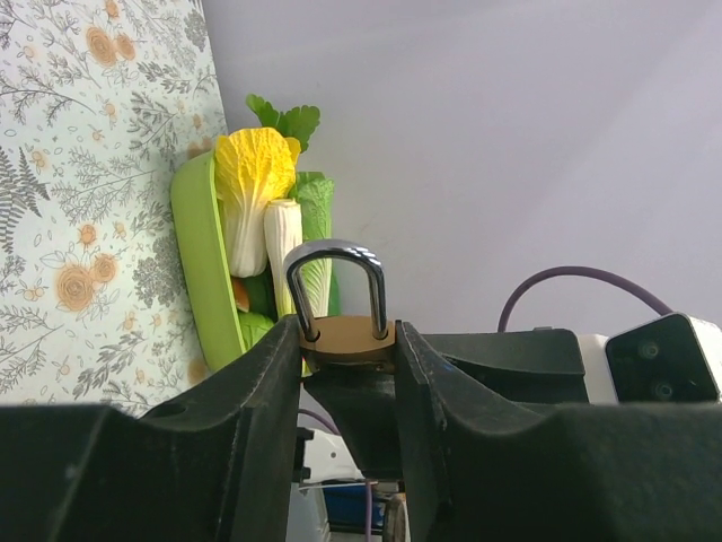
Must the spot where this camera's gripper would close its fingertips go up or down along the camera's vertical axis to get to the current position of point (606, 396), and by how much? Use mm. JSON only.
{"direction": "down", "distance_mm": 37}

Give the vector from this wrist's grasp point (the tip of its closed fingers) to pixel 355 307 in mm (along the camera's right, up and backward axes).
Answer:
(8, -43, -680)

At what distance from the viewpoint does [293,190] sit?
1.969ft

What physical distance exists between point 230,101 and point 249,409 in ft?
2.454

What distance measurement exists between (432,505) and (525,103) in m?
0.698

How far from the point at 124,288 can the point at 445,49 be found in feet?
1.819

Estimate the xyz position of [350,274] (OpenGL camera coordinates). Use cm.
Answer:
(-0.3, 0.0, -81.0)

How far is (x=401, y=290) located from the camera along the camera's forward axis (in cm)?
79.5

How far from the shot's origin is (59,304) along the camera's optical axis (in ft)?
1.329

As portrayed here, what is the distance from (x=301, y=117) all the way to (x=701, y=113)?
0.566 meters

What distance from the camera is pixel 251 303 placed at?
24.59 inches

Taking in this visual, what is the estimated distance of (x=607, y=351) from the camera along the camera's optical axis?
0.677ft

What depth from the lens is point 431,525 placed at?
0.078 m

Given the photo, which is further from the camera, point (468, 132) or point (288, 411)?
point (468, 132)

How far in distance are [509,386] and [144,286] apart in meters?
0.453

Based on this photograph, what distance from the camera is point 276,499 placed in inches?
3.89

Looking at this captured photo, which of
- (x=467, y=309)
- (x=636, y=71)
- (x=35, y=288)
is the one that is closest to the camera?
(x=35, y=288)

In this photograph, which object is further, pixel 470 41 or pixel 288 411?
pixel 470 41

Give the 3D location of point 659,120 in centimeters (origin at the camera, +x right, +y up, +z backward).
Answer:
(44.0, 22.1, -62.5)

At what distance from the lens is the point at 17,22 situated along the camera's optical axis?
1.265 feet

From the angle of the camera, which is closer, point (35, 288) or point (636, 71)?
point (35, 288)

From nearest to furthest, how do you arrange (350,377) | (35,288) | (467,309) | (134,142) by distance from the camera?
(350,377)
(35,288)
(134,142)
(467,309)

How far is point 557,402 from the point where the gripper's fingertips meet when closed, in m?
0.105

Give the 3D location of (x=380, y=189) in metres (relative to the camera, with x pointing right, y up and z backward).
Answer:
(0.048, 0.144, -0.744)

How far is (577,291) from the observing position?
729 millimetres

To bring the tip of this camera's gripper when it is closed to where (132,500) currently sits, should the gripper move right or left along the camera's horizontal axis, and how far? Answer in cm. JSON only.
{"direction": "left", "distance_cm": 2.0}

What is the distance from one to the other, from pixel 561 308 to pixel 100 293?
679 millimetres
